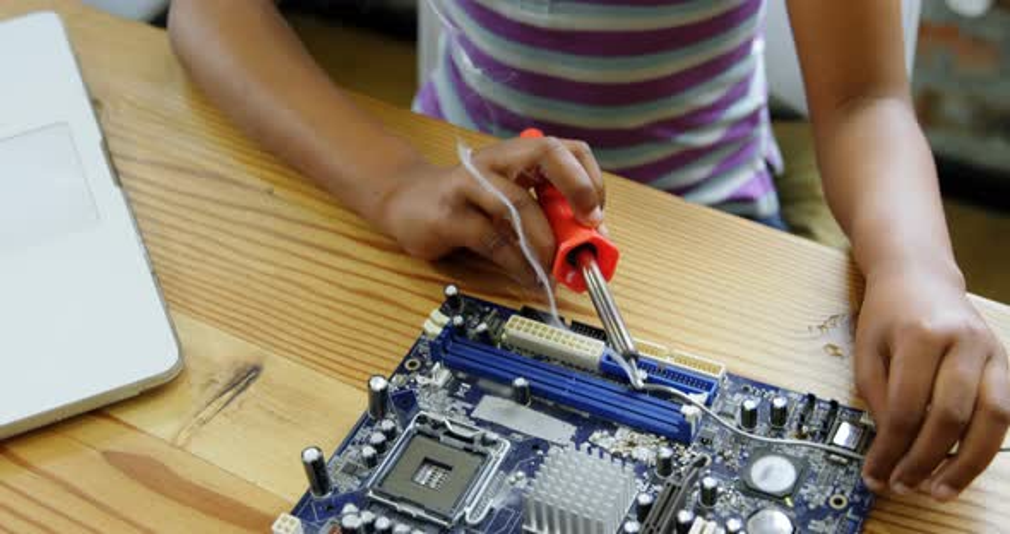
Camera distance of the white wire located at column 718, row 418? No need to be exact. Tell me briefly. It's 84 centimetres away.
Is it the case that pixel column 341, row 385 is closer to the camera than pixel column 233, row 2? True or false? true
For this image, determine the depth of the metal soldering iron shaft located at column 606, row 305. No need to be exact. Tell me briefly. I'd estimate 88 centimetres.
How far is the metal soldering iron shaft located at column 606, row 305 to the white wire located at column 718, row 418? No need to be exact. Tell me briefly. Estimated: 8 centimetres.
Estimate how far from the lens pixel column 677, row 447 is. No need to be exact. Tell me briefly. 84 centimetres.
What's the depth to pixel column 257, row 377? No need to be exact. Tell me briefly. Close to 90 centimetres.
